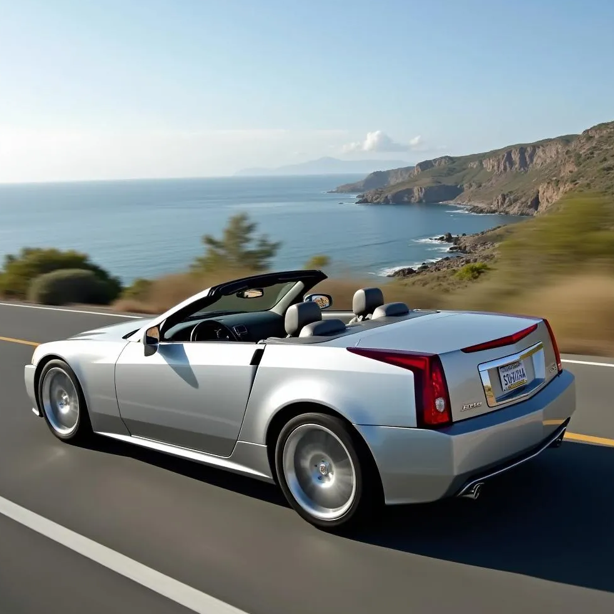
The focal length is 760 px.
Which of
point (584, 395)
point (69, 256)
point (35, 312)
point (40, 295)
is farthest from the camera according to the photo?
point (69, 256)

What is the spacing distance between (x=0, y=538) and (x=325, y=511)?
70.0 inches

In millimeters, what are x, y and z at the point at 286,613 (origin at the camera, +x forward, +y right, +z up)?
(3278, -89, -1313)

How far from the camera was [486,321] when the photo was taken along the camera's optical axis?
4412 millimetres

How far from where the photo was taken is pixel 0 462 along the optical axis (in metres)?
5.55

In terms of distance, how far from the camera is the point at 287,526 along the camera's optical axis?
4.22 m

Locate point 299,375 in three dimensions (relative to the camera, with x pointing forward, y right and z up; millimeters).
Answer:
(4063, -40, -366)

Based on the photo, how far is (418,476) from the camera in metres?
3.67

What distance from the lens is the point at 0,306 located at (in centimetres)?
1707

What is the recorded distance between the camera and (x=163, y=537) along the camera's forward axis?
13.6 ft

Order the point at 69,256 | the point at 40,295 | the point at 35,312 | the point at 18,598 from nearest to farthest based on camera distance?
the point at 18,598
the point at 35,312
the point at 40,295
the point at 69,256

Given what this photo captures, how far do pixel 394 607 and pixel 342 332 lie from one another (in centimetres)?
159

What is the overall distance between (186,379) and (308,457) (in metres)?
1.02

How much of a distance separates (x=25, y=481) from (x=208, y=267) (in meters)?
13.6

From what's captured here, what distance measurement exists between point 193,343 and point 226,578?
5.36ft

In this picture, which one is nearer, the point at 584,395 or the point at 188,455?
the point at 188,455

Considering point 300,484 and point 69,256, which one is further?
point 69,256

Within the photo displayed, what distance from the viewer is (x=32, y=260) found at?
2277 cm

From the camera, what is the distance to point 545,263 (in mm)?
11946

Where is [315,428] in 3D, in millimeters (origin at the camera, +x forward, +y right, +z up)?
(4035, 43, -641)

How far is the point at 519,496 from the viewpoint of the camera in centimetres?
438

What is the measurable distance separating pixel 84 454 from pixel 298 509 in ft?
7.17

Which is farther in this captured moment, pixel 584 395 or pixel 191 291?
pixel 191 291
